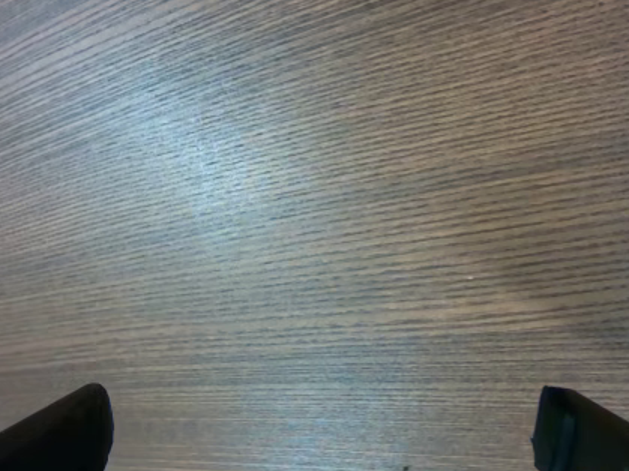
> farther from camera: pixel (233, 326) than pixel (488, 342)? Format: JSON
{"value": true}
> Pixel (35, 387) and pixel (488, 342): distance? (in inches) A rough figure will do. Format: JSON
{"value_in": 9}
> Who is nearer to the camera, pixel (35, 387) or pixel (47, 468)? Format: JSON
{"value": "pixel (47, 468)"}
